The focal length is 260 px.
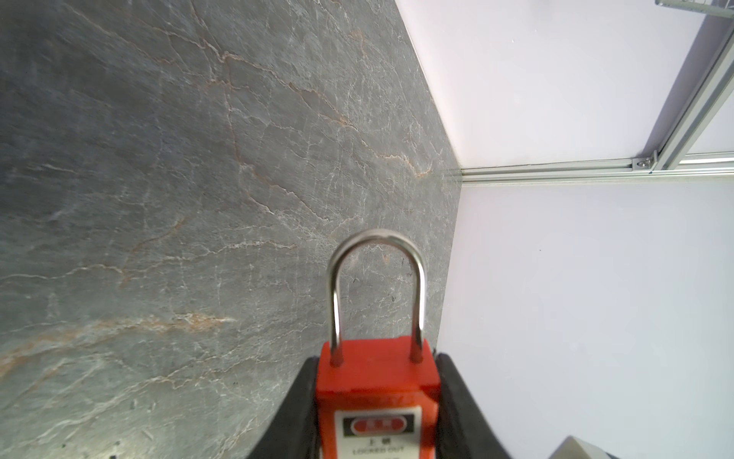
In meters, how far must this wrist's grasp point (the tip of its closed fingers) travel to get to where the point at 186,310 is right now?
0.13

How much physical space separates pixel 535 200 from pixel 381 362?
68.9 centimetres

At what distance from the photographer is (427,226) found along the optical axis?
0.49 metres

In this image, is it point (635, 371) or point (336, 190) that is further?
point (635, 371)

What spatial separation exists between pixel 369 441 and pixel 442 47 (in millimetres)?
503

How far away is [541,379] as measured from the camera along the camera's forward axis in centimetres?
52.6

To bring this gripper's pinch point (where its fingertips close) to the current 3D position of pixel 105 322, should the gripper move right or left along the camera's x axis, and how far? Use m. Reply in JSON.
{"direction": "left", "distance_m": 0.134}

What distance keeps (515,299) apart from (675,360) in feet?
0.83

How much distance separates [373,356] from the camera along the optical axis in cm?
8.6

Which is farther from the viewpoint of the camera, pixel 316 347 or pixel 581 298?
pixel 581 298

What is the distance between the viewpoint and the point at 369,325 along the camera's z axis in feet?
1.11

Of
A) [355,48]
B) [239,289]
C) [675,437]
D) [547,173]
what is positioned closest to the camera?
[239,289]

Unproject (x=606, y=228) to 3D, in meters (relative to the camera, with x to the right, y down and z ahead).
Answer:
(0.503, 0.006, 0.553)

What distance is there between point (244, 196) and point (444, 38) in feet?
1.33

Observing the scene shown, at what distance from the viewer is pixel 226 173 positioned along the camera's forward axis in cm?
17.5

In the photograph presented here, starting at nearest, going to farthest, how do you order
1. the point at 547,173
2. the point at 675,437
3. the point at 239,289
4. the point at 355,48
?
the point at 239,289 < the point at 355,48 < the point at 675,437 < the point at 547,173

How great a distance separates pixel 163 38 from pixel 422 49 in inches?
15.34

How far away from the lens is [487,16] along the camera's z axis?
0.38 meters

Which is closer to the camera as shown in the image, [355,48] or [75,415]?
[75,415]

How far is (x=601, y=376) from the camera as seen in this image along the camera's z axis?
0.49m

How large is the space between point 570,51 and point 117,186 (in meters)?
0.56

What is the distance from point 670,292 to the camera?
0.48m

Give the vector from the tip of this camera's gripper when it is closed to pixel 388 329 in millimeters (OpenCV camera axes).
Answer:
(26, 93, 290)

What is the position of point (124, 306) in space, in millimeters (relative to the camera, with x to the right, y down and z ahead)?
(-131, 40, 136)

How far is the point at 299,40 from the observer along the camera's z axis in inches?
8.73

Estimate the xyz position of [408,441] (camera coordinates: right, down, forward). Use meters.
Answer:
(0.011, 0.062, 0.079)

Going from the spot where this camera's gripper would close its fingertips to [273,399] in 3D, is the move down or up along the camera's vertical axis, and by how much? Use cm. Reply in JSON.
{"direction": "down", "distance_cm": 8.6}
